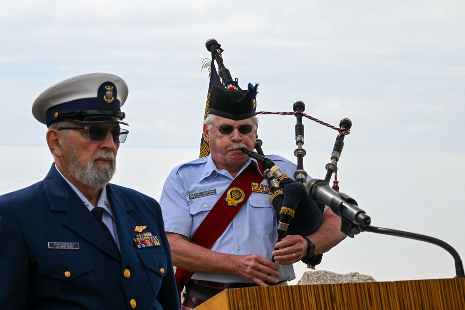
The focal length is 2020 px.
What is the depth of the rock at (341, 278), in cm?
919.6
